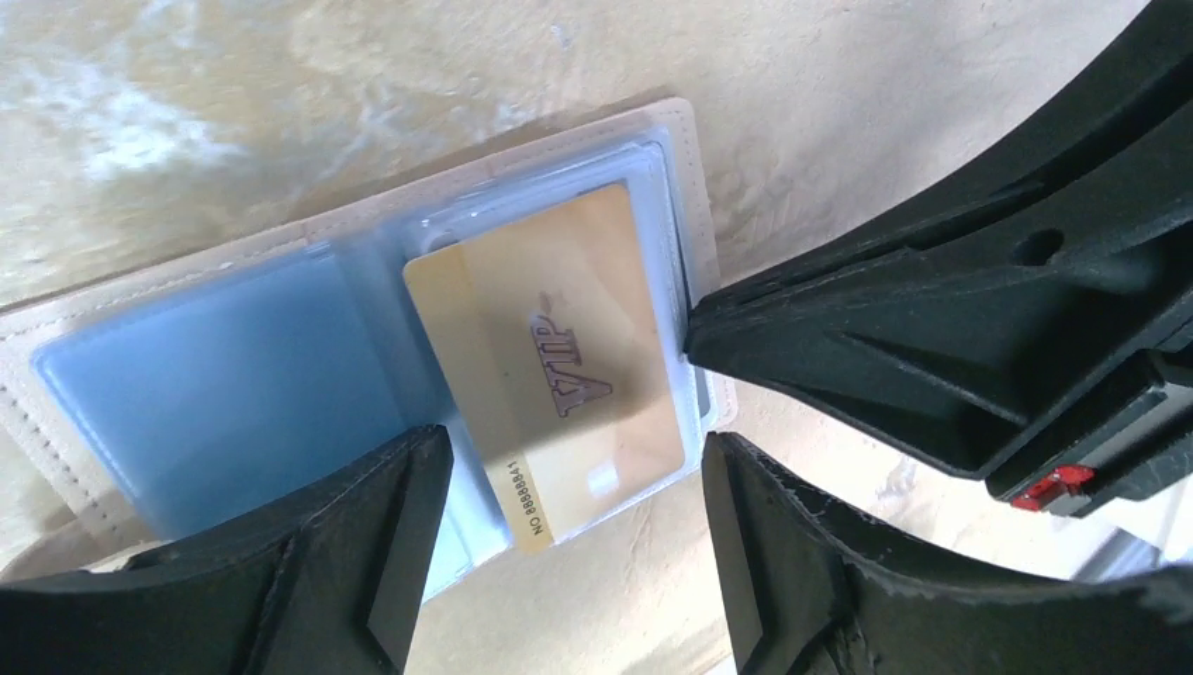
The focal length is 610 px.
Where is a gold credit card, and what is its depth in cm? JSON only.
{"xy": [532, 294], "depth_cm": 14.0}
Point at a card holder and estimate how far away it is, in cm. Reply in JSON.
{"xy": [217, 373], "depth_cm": 12.2}
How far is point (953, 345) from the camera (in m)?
0.142
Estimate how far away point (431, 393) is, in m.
0.145
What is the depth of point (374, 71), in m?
0.125
